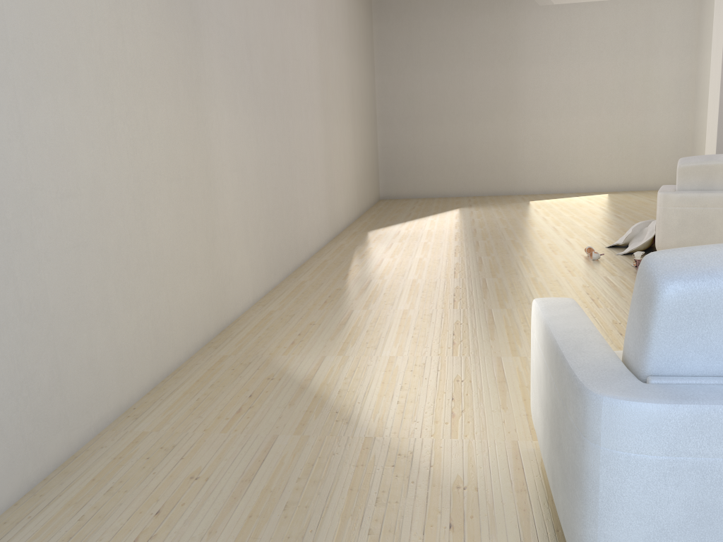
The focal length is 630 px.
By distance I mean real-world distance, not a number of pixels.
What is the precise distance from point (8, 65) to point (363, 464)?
177 cm

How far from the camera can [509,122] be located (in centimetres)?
1105

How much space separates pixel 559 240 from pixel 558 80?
5.47m

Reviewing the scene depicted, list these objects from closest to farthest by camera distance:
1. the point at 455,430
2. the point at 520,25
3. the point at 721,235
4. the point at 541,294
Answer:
the point at 455,430 < the point at 541,294 < the point at 721,235 < the point at 520,25

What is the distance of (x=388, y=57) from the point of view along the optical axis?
1113 cm

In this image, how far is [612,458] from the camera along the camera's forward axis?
1.27m

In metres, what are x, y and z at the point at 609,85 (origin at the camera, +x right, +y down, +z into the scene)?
(4.23, -3.17, 10.68)

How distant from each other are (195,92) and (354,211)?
535 cm

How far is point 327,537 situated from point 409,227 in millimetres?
6240

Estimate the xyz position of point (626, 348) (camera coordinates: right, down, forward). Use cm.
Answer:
(62, 18, 147)

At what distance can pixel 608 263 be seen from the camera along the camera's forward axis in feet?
17.0

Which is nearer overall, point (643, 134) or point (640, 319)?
point (640, 319)

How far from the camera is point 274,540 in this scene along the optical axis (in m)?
1.78

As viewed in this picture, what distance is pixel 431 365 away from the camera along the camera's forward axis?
3.07 m

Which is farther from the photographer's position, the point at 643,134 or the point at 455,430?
the point at 643,134

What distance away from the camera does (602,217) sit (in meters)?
7.88

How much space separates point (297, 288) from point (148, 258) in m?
1.99

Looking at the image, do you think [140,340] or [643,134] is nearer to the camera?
[140,340]

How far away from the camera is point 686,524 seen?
126 centimetres

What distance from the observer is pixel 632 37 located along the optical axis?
412 inches

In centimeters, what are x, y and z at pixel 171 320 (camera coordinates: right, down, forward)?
(-96, 25, 316)

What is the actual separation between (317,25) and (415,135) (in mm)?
4957

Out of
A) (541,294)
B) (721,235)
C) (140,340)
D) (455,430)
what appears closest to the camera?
(455,430)
